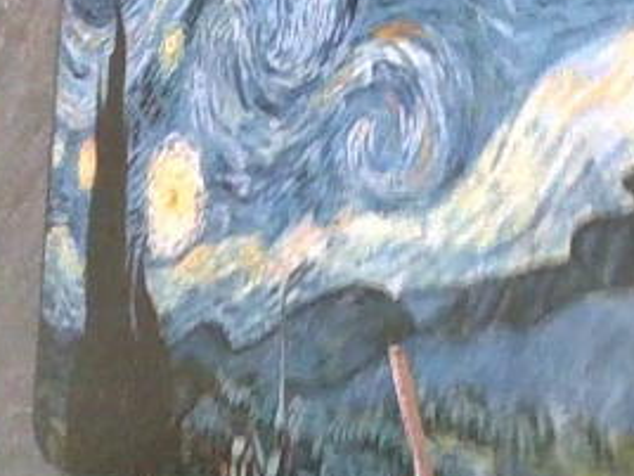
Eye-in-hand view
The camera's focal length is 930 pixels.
> What's the camera depth reading for the key at column 419, row 441 (centimeters)? Digits only.
11.6
> Quick one: point column 384, row 20 nearer the lens than point column 254, row 268?
Yes
> Estimate the distance from the camera to the box lid at column 389, row 81. Measure in centimeters. Digits only.
13.1
> Of point column 618, row 372 and point column 154, row 178, which lies nearer to the camera?
point column 618, row 372
> What is the distance between the key at column 419, row 441 and the box lid at column 389, row 81, measured point to point (centimeters)? Digits only.
5.0
> which of point column 533, row 178 and point column 294, row 356 does the camera see from farther away
point column 294, row 356
> Is point column 398, row 143 less than 21 cm out from the lens?
Yes
> Estimate, in the real 3D scene, the distance from point column 294, row 356 to point column 398, row 143. Measure in centimeters. Digits only.
3.8
